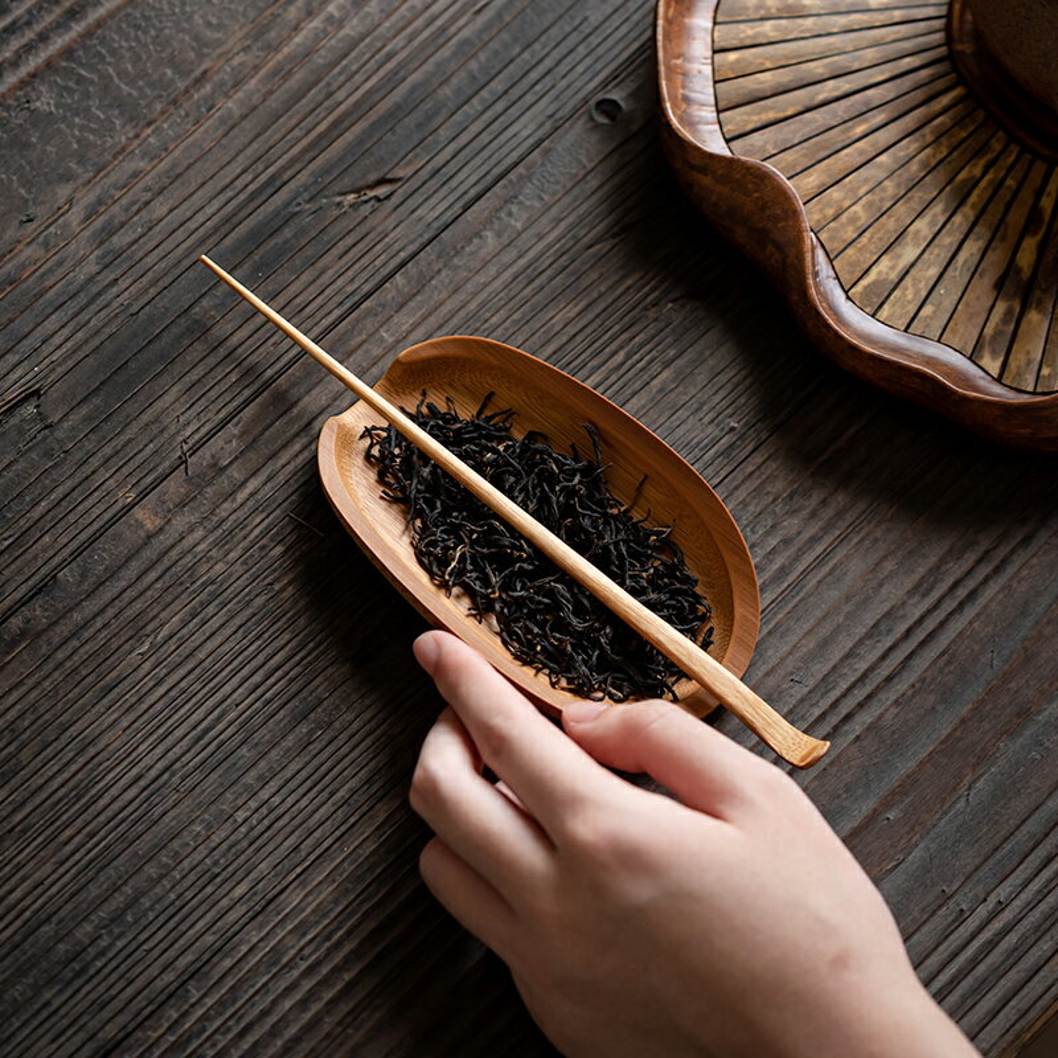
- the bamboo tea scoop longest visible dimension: 17.4 cm
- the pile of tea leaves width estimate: 4.5 cm
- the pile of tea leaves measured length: 9.2 cm
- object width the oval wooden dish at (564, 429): 6.5 cm
